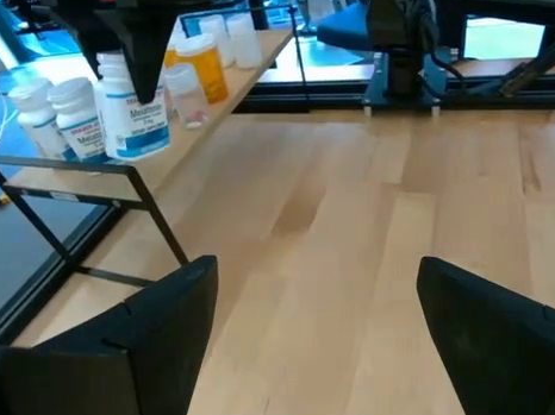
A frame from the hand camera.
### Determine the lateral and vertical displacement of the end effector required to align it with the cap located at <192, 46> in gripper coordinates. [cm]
Left by 10.8 cm / up by 8.2 cm.

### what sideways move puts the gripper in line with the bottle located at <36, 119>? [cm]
Left by 24.9 cm.

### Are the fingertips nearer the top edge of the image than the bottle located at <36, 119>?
No.

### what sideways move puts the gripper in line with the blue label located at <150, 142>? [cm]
Left by 12.4 cm.

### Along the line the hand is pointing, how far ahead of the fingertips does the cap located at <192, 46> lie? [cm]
Approx. 35.1 cm.

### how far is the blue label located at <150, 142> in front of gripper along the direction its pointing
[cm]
Approx. 23.5 cm.

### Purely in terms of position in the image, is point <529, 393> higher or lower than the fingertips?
Lower.

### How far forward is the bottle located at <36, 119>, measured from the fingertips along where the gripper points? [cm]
Approx. 28.0 cm.

